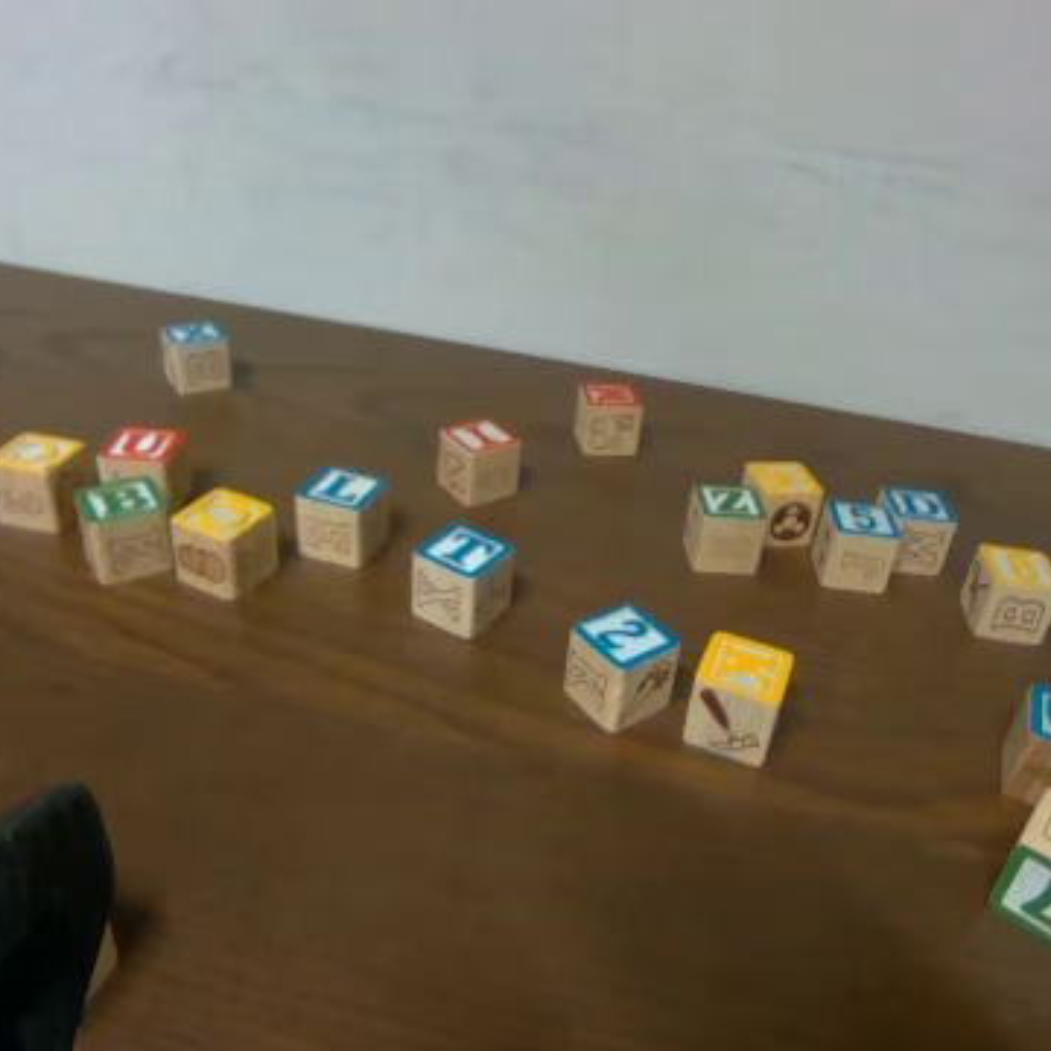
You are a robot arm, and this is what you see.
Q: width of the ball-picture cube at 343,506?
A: approximately 0.038 meters
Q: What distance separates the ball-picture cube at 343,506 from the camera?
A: approximately 0.394 meters
